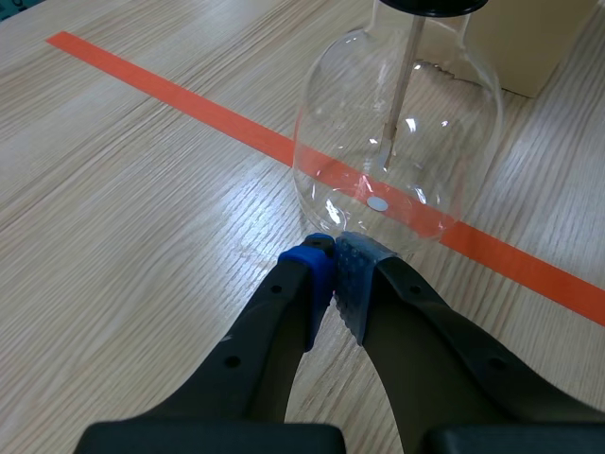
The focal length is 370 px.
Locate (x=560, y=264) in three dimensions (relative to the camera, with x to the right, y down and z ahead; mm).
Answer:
(134, 16, 195)

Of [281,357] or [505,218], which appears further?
[505,218]

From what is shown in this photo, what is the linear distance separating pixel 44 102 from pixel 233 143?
0.495 ft

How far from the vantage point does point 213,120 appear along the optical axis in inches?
10.05

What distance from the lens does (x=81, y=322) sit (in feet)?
0.592

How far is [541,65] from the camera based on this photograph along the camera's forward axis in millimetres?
249

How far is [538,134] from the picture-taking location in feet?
0.810

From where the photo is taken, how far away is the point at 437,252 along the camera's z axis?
0.653 feet

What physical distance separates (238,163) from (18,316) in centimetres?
14.2

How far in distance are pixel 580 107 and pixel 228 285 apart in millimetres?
271

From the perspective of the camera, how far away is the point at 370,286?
11.7 centimetres

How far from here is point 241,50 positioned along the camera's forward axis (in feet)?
0.979

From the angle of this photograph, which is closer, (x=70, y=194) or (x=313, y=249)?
(x=313, y=249)

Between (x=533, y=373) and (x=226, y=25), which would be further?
(x=226, y=25)

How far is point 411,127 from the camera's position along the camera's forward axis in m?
0.250

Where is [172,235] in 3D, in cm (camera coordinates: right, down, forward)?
(-7.4, 0.1, 20.6)

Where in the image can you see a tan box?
[529, 39]

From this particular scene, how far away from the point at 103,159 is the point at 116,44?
0.133 metres
